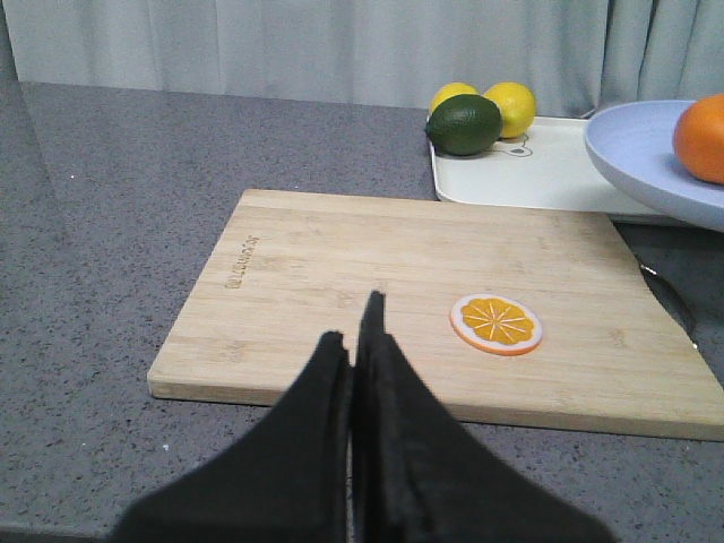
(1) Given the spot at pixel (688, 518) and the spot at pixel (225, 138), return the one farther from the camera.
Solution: It would be the spot at pixel (225, 138).
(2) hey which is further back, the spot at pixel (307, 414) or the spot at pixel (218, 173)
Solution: That's the spot at pixel (218, 173).
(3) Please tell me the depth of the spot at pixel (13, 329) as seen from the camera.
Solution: Somewhere near 35.9 centimetres.
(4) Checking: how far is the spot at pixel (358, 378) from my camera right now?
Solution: Roughly 12.2 centimetres from the viewpoint.
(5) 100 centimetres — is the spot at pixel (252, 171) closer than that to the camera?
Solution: Yep.
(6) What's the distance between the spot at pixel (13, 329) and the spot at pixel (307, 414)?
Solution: I'd say 35.1 centimetres.
